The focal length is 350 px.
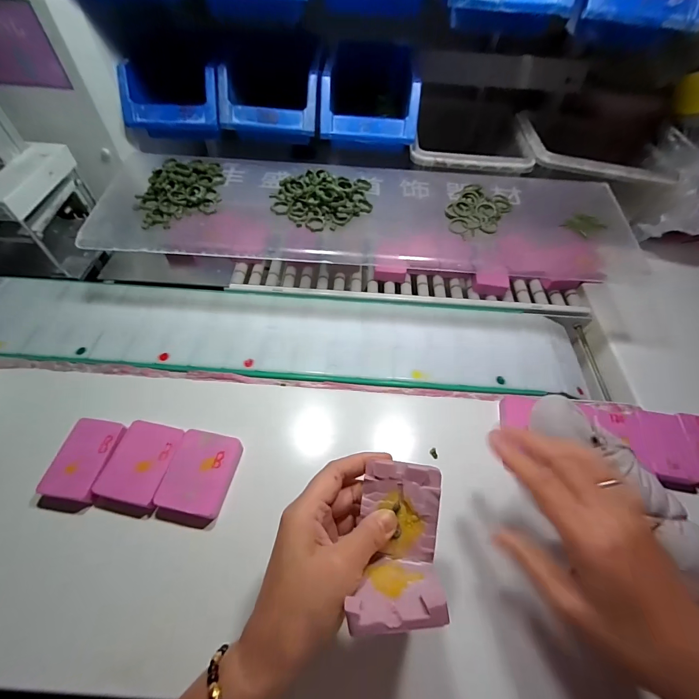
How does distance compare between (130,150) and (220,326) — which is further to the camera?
(130,150)

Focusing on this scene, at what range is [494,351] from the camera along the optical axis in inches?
16.18

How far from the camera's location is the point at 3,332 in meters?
0.401

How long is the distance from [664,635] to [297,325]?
0.376 meters

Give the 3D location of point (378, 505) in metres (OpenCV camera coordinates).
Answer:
(0.021, 0.113, 0.252)

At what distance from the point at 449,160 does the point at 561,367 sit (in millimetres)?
292

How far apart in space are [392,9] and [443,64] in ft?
0.346

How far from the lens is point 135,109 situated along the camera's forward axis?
440mm

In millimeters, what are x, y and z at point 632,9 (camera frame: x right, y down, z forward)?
(272, -327, 334)

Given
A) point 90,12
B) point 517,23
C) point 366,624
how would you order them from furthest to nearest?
point 517,23 > point 90,12 > point 366,624

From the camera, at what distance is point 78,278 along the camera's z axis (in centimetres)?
46.2

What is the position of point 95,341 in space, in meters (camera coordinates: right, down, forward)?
(-0.292, -0.009, 0.399)

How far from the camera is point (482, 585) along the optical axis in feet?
0.934

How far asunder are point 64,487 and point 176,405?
350 mm

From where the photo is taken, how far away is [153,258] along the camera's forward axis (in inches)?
19.85

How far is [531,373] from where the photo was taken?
0.400 metres

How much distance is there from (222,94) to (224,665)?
0.557 meters

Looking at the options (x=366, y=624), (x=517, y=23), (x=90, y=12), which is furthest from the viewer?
(x=517, y=23)

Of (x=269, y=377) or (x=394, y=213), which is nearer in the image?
(x=269, y=377)

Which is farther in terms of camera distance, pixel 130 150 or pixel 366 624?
pixel 130 150

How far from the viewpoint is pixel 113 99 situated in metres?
0.436

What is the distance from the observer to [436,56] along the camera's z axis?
0.524m

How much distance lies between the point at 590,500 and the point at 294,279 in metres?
0.399
